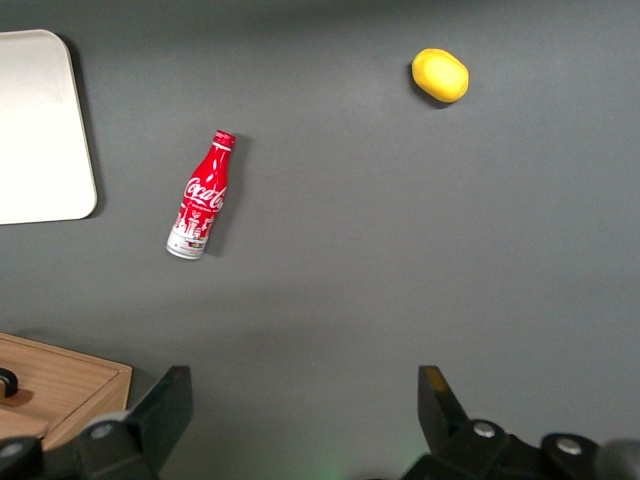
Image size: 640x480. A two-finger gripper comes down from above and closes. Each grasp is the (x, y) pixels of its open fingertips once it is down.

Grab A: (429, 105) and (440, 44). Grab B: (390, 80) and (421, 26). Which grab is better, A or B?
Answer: A

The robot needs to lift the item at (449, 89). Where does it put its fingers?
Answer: [[424, 100], [453, 51]]

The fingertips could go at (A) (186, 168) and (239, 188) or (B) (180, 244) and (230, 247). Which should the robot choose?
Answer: A

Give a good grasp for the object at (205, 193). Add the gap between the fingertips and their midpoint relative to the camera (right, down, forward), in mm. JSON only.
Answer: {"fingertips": [[184, 185], [229, 205]], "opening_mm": 74, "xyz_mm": [-176, -67, 578]}

